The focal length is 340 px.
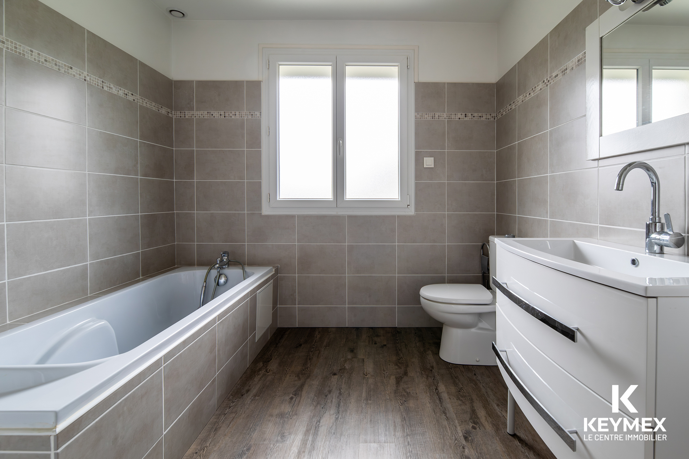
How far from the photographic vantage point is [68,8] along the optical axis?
1.73 meters

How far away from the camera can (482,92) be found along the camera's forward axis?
2.65 metres

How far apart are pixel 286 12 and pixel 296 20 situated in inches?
4.5

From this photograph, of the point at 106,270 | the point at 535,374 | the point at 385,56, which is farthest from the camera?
the point at 385,56

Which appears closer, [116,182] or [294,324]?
[116,182]

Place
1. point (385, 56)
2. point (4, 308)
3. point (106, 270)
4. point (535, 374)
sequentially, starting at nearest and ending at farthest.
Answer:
point (535, 374), point (4, 308), point (106, 270), point (385, 56)

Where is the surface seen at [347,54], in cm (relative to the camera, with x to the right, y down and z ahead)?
(3, -135, 262)

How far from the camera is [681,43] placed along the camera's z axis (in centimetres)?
111

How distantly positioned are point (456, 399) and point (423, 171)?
162 cm

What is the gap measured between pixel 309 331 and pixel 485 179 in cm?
183

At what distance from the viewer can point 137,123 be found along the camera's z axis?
7.40ft

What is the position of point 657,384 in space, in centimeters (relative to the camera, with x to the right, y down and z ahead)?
(59, 29, 64)

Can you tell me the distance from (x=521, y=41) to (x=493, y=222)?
49.9 inches

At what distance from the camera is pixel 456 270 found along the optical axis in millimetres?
2697

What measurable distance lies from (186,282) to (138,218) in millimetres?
554

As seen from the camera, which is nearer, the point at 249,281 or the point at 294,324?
the point at 249,281

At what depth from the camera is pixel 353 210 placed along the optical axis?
2.68 m

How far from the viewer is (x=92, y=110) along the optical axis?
188cm

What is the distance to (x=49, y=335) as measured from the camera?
1.43 meters

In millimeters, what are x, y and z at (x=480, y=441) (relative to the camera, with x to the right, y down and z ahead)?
(566, 887, 1414)

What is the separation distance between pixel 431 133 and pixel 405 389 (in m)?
1.85

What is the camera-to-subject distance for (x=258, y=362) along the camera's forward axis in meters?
2.14

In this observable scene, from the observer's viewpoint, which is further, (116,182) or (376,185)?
(376,185)
